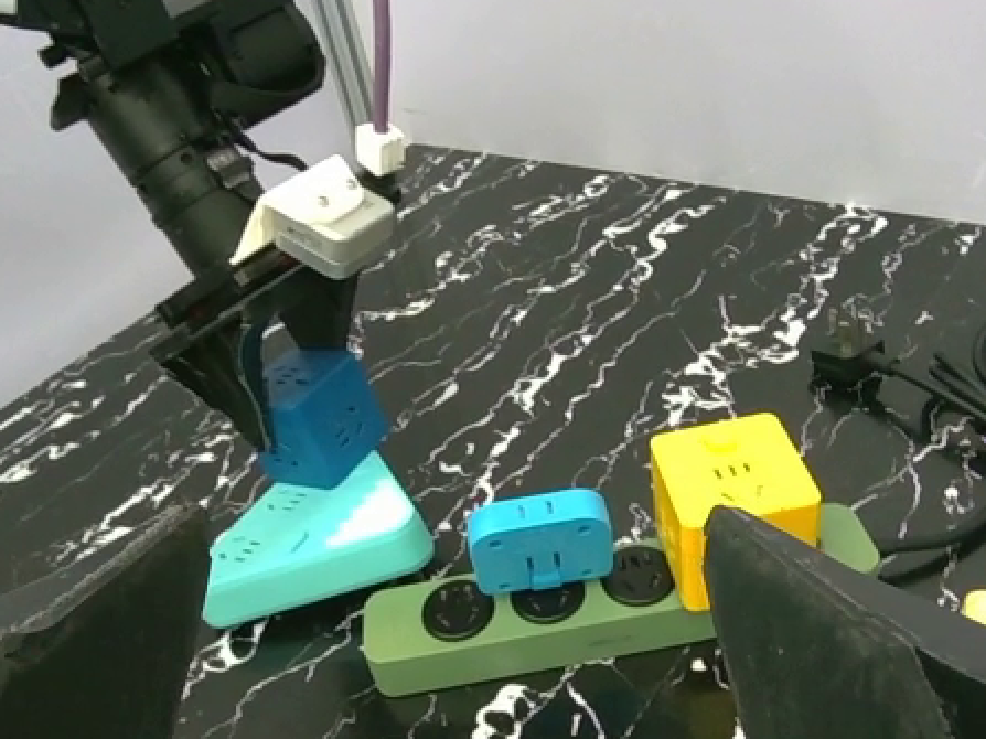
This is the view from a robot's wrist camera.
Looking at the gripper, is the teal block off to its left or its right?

left

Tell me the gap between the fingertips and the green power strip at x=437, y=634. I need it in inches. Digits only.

11.0

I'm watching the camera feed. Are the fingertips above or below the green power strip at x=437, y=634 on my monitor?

above

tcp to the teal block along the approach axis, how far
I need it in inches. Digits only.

6.5

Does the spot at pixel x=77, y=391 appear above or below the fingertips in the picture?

above

